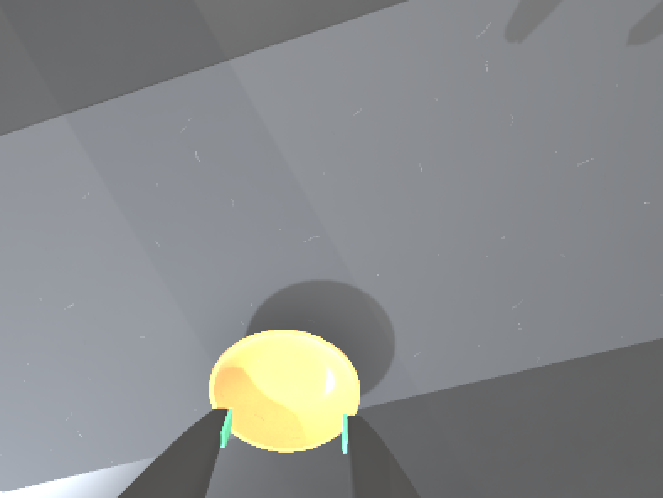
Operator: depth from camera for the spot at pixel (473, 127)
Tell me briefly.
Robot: That's 254 mm.
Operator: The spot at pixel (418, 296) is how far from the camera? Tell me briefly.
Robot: Looks like 291 mm.
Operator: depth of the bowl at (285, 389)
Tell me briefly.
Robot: Somewhere near 310 mm.
